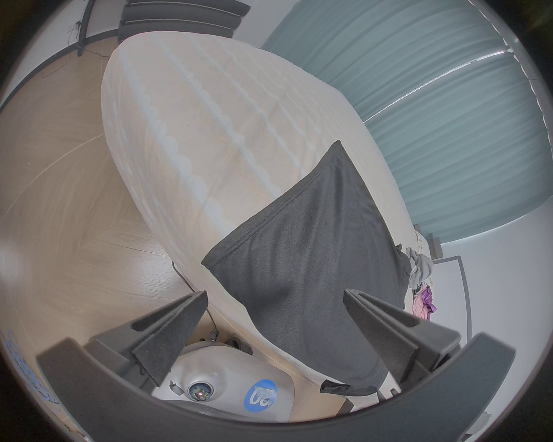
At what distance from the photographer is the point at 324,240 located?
209 mm

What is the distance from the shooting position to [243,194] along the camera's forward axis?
15.9cm

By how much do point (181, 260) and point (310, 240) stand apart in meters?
0.206

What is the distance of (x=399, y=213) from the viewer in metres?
0.739

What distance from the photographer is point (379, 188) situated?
0.540 meters

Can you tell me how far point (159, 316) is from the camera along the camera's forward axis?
52 mm

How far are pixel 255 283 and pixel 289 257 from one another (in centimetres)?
4.8

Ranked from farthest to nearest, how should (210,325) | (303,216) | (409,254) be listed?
(409,254) > (210,325) > (303,216)

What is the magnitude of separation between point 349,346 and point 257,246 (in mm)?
247

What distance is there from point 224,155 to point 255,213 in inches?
2.99

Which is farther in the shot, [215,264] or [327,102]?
[327,102]

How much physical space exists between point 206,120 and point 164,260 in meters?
0.460

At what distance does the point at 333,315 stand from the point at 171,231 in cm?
25.3

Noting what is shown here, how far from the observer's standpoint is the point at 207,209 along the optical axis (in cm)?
13.8

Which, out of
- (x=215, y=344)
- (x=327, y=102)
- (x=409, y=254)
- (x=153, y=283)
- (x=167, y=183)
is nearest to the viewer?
(x=167, y=183)

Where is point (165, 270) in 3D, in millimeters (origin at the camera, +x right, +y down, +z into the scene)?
(-360, 162, 406)

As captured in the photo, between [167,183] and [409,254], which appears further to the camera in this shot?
[409,254]

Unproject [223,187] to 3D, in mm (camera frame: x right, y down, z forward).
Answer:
(-54, -35, 148)

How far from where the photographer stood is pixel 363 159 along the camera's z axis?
506 millimetres

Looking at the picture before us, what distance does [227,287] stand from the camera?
142 millimetres

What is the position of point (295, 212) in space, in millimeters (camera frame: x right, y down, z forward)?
(26, -12, 190)

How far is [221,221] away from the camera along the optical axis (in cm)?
14.1
